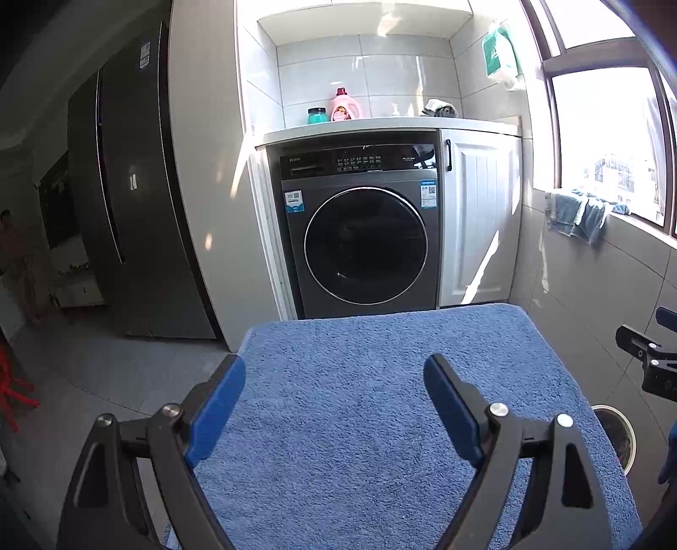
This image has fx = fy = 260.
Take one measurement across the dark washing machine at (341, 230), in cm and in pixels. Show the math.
True size ≈ 60.5 cm
Opposite edges: (287, 236), (439, 220)
Size in the image = √((439 − 287)² + (236 − 220)²) = 153 px
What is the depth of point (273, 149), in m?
0.890
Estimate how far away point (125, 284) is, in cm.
114.7
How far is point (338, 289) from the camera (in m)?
1.082
